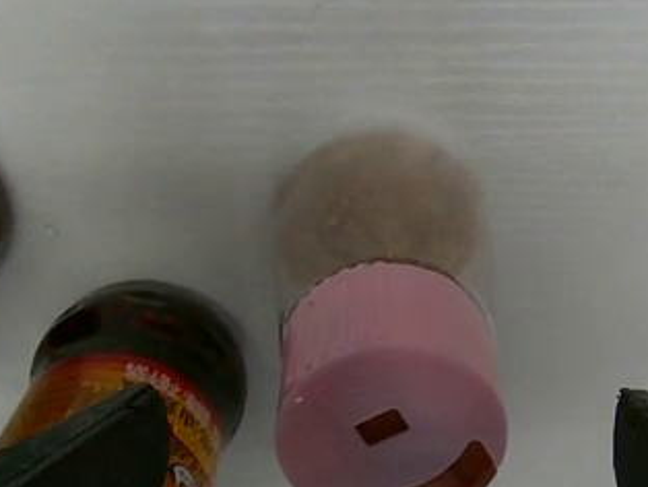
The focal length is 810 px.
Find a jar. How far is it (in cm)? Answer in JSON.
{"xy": [393, 430], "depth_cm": 15.9}
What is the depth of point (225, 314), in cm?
26.6
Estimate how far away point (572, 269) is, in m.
0.264
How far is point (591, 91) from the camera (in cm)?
23.5
